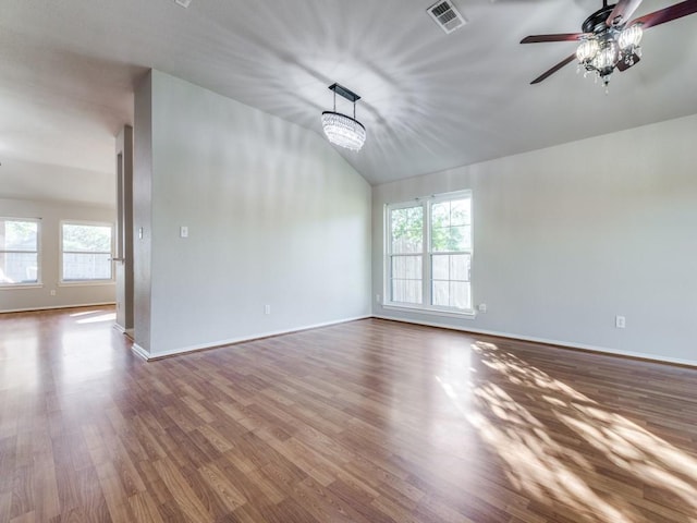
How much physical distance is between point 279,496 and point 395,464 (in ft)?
1.97

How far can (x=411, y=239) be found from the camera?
5465 mm

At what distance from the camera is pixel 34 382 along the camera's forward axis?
265 centimetres

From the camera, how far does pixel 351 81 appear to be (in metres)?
3.37

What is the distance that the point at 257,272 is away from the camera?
4.18 metres

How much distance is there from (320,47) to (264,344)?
3.33 m

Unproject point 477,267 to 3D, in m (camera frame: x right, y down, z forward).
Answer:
(1.93, 0.09, 4.56)

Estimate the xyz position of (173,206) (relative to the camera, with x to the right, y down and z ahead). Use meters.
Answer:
(-1.96, -0.62, 3.42)

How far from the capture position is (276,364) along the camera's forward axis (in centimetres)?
315

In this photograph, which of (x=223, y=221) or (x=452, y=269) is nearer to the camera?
(x=223, y=221)

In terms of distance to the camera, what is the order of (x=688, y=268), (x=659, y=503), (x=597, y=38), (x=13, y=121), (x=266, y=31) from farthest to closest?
(x=13, y=121) > (x=688, y=268) > (x=266, y=31) > (x=597, y=38) > (x=659, y=503)

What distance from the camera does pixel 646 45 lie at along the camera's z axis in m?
2.60

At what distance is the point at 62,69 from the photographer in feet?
10.3

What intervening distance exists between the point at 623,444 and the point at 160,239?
416 cm

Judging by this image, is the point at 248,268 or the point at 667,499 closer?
the point at 667,499

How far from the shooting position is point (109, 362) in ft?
10.6

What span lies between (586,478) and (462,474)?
59cm

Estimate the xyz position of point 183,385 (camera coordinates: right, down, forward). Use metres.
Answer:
(-1.41, 1.06, 2.61)

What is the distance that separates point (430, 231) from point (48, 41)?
4.99 meters

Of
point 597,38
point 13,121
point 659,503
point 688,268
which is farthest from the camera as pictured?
point 13,121

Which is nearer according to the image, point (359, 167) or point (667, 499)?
point (667, 499)

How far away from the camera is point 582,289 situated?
369 centimetres

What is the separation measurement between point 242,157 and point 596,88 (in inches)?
158
